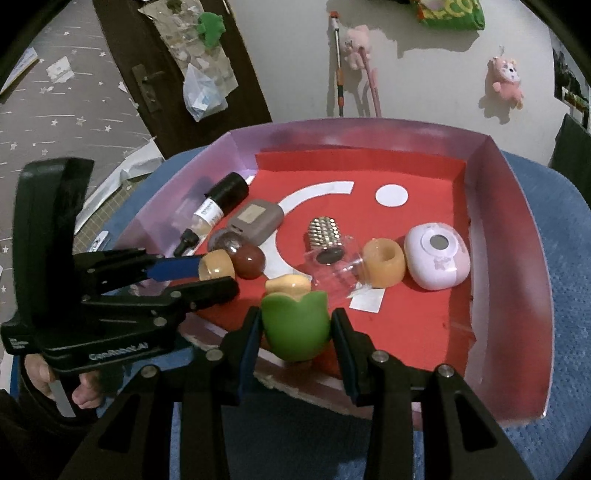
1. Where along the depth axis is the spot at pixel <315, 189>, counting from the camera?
23.8 centimeters.
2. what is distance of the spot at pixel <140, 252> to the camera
16.5 centimeters.
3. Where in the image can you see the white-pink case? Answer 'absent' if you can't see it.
<438, 260>
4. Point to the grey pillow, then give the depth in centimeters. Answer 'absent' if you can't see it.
absent
